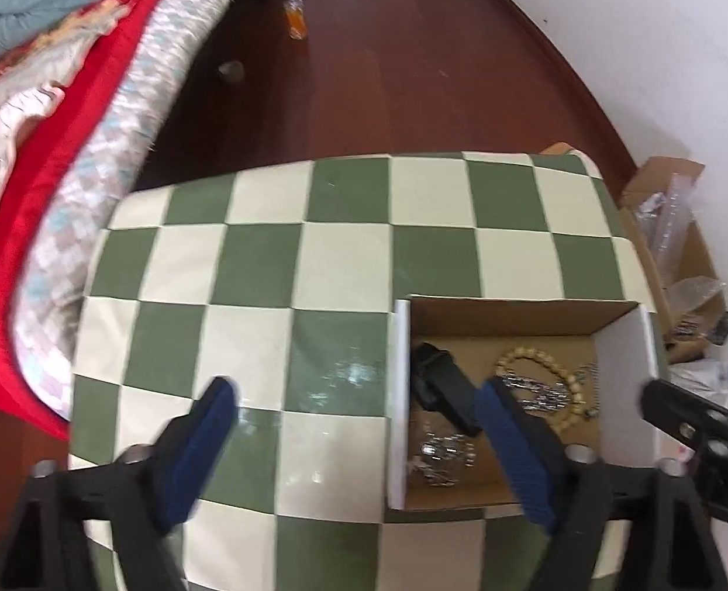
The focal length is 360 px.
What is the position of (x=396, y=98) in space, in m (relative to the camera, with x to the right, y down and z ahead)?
(0.103, -0.605, 0.985)

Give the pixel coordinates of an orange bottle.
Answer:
(296, 16)

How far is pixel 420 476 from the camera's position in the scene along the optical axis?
0.227 m

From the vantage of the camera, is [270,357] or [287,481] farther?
[270,357]

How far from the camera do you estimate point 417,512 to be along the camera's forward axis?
8.59 inches

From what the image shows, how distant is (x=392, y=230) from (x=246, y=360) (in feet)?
0.523

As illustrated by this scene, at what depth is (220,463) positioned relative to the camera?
9.13 inches

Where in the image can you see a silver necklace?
(440, 455)

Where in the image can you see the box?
[624, 352]

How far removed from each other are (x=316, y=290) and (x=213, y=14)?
0.787 meters

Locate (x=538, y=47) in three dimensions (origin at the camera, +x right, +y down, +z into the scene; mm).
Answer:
(769, -1060, 1143)

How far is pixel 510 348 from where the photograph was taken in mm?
259

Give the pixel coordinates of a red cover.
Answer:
(31,130)

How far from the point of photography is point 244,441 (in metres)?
0.239

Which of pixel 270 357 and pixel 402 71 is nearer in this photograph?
pixel 270 357

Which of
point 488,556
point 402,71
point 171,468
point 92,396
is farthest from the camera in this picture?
point 402,71

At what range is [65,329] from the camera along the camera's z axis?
10.90 inches

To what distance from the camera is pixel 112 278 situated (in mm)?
291

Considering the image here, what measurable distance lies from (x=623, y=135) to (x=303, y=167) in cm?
107.0

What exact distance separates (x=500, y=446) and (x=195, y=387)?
23.7 centimetres

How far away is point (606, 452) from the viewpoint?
0.710 feet
